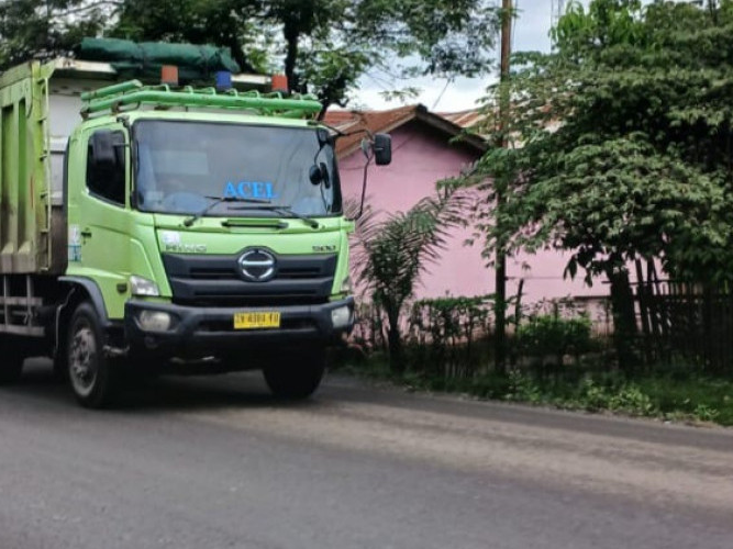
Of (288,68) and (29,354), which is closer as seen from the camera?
(29,354)

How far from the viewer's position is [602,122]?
1213 cm

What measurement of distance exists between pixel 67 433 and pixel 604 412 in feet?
16.7

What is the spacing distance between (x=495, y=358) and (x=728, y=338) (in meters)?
2.68

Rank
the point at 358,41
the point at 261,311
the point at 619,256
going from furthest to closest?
the point at 358,41
the point at 619,256
the point at 261,311

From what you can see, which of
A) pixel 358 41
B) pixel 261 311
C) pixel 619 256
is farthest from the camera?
pixel 358 41

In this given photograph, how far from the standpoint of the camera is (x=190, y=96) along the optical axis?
10407 millimetres

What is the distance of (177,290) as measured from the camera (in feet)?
31.6

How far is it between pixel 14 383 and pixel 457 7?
7.93 m

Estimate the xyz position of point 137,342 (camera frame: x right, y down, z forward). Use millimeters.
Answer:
(-1988, 588, 9601)

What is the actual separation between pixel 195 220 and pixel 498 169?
13.6 ft

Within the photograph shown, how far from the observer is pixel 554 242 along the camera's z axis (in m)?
11.8

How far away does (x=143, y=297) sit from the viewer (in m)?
9.63

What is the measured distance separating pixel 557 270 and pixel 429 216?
901 centimetres

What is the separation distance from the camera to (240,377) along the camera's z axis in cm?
1392

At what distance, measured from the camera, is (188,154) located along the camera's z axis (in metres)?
9.99

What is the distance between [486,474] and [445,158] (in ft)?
45.1

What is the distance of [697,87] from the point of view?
450 inches

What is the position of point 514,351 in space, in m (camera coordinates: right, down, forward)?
(1.71, 0.89, 12.76)

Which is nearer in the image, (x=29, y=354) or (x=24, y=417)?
(x=24, y=417)

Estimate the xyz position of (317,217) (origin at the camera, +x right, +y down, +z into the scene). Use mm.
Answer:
(-463, -530, 10350)

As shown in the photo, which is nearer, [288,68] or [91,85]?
[91,85]

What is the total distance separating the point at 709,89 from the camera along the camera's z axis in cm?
1127
